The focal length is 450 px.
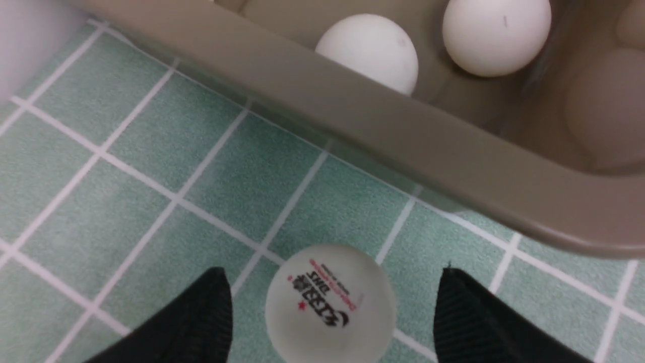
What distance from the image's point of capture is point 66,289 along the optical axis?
0.16 metres

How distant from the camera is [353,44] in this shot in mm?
155

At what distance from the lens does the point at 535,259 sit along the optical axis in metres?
0.17

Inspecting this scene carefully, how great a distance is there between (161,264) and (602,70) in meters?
0.16

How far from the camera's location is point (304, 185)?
0.18 metres

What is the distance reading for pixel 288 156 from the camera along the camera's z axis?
0.598 ft

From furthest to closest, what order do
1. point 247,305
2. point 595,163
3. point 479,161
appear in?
point 247,305 → point 595,163 → point 479,161

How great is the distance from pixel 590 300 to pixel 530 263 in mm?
23

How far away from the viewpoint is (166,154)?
0.18 meters

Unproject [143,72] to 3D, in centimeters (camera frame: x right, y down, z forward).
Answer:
(-7.8, -5.0, 19.9)

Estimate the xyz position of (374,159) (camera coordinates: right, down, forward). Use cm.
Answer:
(1.0, -0.5, 8.7)

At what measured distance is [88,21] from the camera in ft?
0.69

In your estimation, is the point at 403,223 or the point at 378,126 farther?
the point at 403,223

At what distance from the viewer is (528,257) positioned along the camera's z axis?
0.17 metres

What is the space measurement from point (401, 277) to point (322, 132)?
89 millimetres

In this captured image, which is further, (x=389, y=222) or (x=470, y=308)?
(x=389, y=222)

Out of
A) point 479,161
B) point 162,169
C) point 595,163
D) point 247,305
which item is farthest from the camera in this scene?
point 162,169

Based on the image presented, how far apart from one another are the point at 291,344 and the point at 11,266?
112 millimetres

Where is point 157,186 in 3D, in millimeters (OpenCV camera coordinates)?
(-65, 0, 178)

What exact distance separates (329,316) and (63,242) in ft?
0.36

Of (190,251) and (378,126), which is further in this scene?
(190,251)

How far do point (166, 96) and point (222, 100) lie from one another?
0.02 metres

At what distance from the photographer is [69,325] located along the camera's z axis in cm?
15.7
